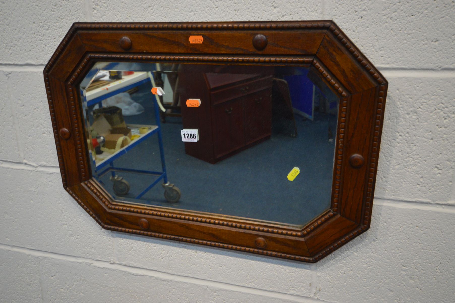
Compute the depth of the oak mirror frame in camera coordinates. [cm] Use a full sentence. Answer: The estimated depth of the oak mirror frame from the camera is 109.7cm.
